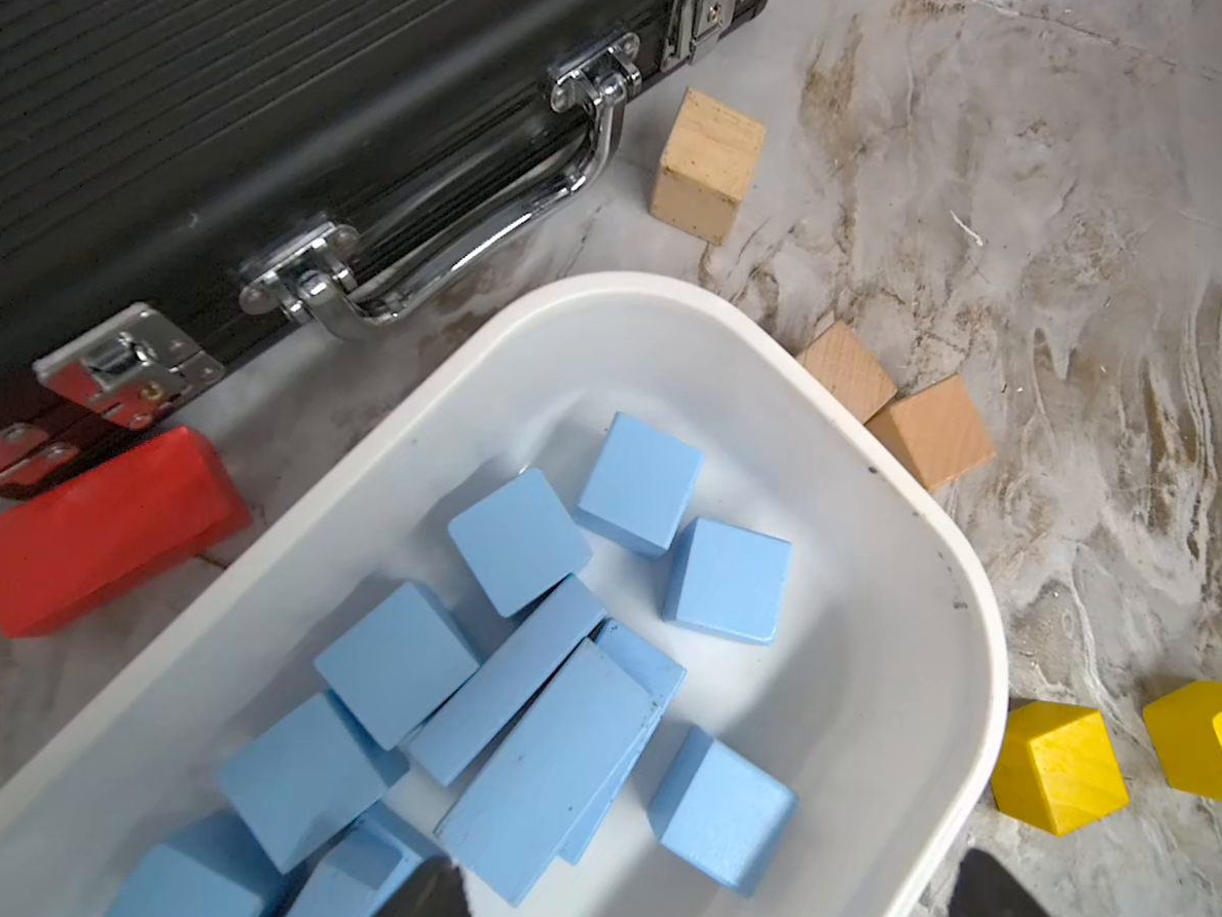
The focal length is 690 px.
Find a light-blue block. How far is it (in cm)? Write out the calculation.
Location: (519, 538)
Endpoints: (489, 495), (549, 587)
Size in the image = sqrt((549 - 489)^2 + (587 - 495)^2) = 110 px
Real size ≈ 2.9 cm
Distance from the camera = focal length * real size / size in the image = 690 * 2.9 / 110 = 18.2 cm
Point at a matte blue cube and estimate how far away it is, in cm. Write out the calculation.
Location: (732, 563)
Endpoints: (672, 566), (783, 594)
Size in the image = sqrt((783 - 672)^2 + (594 - 566)^2) = 114 px
Real size ≈ 3.4 cm
Distance from the camera = focal length * real size / size in the image = 690 * 3.4 / 114 = 20.6 cm
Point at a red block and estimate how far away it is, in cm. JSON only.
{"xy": [149, 508], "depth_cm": 18.9}
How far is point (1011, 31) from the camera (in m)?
0.302
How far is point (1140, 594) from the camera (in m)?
0.268
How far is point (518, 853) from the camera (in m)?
0.178
